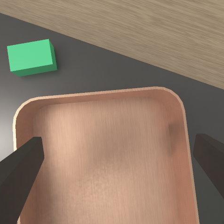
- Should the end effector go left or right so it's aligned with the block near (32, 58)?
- left
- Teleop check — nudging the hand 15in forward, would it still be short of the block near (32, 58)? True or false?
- false
